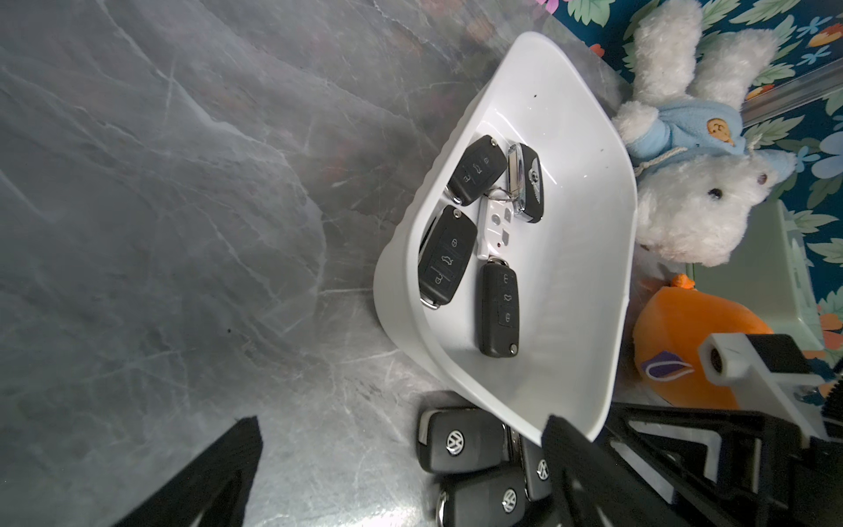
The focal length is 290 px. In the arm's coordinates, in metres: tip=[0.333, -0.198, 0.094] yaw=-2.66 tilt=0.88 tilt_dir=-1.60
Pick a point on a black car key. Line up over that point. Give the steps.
Black car key: pixel (481, 165)
Spot straight below the gripper: (333, 399)
Offset right in the image ≈ 0.096 m
Offset up in the image ≈ 0.152 m
Image right, in the arm's axes = (cos(yaw), sin(yaw)) = (cos(-2.66), sin(-2.66)) = (-0.886, -0.463)
Image up, in the arm's axes = (-sin(yaw), cos(yaw)) = (0.463, -0.886)
Move = offset right × image right + offset up × image up = 0.096 × (-0.886, -0.463) + 0.152 × (0.463, -0.886) = (-0.015, -0.179) m
Target = tip + move = (0.333, -0.198) + (-0.015, -0.179) = (0.318, -0.377) m
Length of the move = √((-0.015)² + (-0.179)²) = 0.180 m
Already lined up (within 0.02 m)? 0.180 ≥ 0.02, so no
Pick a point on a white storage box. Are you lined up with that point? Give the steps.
White storage box: pixel (537, 106)
Spot straight below the gripper: (333, 399)
Offset right in the image ≈ 0.150 m
Offset up in the image ≈ 0.213 m
Image right, in the arm's axes = (cos(yaw), sin(yaw)) = (cos(-2.66), sin(-2.66)) = (-0.886, -0.463)
Image up, in the arm's axes = (-sin(yaw), cos(yaw)) = (0.463, -0.886)
Move = offset right × image right + offset up × image up = 0.150 × (-0.886, -0.463) + 0.213 × (0.463, -0.886) = (-0.034, -0.258) m
Target = tip + move = (0.333, -0.198) + (-0.034, -0.258) = (0.299, -0.456) m
Length of the move = √((-0.034)² + (-0.258)²) = 0.260 m
Lined up (within 0.02 m)? 0.260 ≥ 0.02, so no
